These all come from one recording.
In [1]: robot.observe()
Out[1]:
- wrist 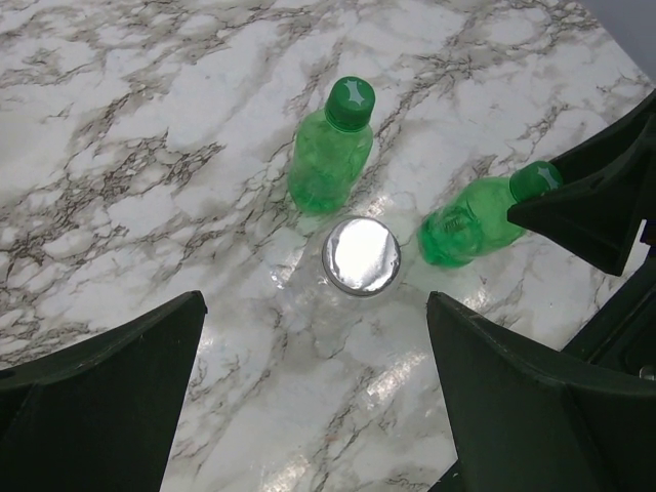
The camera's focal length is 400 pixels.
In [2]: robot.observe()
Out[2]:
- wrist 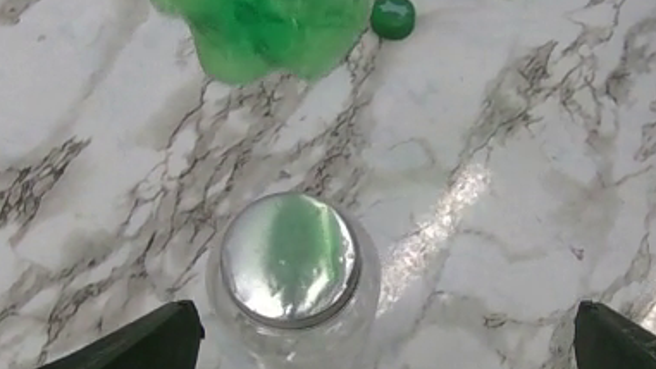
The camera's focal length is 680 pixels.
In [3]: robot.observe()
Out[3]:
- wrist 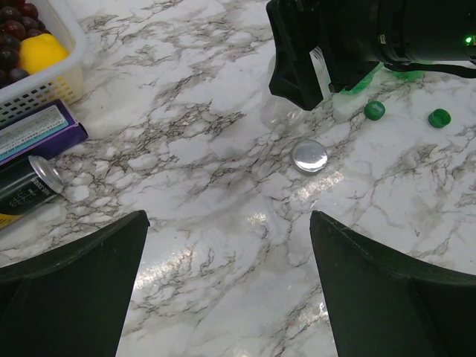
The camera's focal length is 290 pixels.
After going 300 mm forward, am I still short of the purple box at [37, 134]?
No.
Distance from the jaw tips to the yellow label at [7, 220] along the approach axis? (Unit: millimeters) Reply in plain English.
Approximately 99 mm.
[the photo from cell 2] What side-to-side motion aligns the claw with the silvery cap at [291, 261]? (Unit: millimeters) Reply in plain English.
It's 39 mm left.
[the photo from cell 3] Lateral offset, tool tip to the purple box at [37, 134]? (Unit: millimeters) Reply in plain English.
Roughly 247 mm left for the purple box at [37, 134].
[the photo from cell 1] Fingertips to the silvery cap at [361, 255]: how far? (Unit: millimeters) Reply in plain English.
The gap is 118 mm.
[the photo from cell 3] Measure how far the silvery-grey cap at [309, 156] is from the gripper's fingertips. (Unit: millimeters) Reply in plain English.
My estimate: 301 mm.
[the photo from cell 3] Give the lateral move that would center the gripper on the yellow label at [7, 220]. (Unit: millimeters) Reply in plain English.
Maybe 264 mm left.
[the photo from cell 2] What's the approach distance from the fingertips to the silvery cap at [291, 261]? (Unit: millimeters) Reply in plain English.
73 mm forward.
